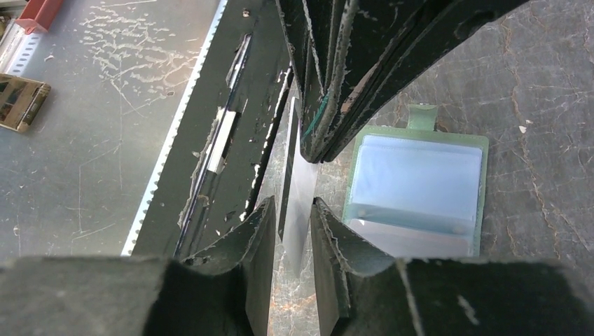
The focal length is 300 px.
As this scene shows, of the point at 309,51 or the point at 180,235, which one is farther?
the point at 180,235

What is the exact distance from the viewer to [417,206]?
0.766ft

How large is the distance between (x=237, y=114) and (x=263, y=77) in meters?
0.05

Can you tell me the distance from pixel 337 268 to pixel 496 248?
20.8 cm

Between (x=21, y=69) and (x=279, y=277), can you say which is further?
(x=21, y=69)

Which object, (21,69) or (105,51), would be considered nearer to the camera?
(105,51)

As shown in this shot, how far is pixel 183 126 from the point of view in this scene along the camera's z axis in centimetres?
34.2

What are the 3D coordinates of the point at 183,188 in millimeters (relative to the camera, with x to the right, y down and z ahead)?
(-117, 20, 316)

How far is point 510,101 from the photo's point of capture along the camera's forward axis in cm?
24.7

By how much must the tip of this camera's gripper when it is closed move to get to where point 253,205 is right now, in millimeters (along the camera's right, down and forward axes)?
(-39, 18, 142)

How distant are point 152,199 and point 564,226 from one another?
1.185 ft

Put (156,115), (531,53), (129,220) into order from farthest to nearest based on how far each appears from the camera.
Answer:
(156,115) → (129,220) → (531,53)

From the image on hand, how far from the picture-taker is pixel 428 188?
0.771 ft

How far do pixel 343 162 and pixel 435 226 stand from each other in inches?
3.65

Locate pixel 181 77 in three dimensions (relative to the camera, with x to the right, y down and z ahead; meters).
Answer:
(-0.140, -0.112, 0.369)

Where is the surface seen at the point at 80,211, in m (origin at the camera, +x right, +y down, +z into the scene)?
(-0.252, 0.050, 0.352)

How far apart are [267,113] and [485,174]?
0.21m

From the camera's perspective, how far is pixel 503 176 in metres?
0.23

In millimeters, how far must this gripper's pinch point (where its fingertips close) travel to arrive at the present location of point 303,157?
28

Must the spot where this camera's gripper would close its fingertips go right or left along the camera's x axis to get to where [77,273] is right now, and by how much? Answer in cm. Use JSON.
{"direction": "left", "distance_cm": 2.2}

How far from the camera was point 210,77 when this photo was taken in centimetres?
35.3

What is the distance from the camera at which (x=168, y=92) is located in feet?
1.21

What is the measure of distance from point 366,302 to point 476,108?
26.1 cm

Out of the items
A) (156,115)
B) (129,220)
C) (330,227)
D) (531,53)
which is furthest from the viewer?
(156,115)

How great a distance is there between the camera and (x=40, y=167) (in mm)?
398

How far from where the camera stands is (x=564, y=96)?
236 millimetres

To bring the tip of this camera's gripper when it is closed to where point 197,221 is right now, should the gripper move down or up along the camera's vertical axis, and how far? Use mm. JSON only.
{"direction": "down", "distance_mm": 36}
